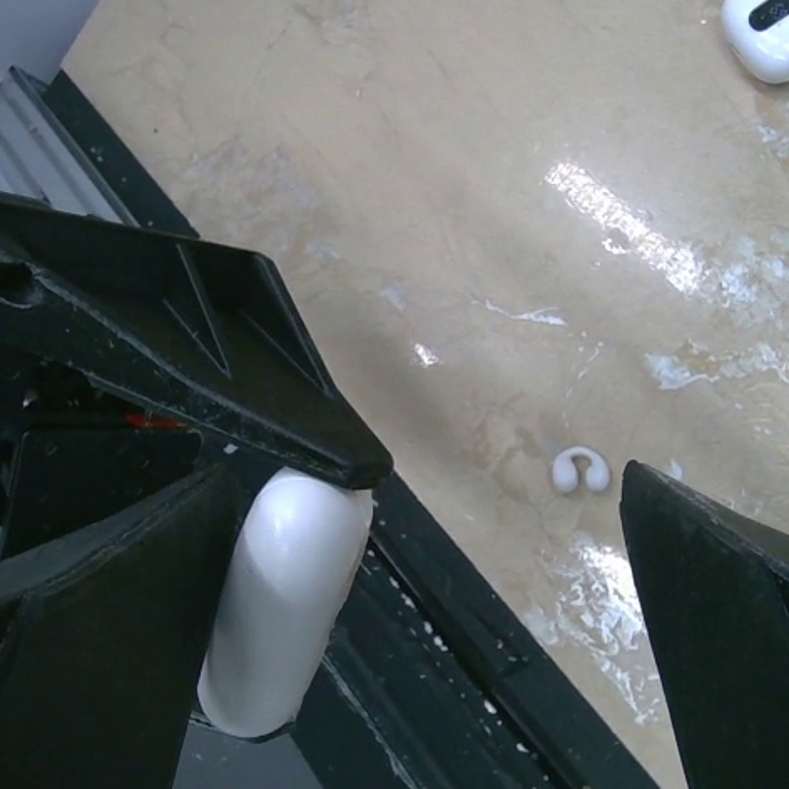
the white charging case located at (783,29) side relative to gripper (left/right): right
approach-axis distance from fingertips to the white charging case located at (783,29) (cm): 23
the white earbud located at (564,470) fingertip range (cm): 18
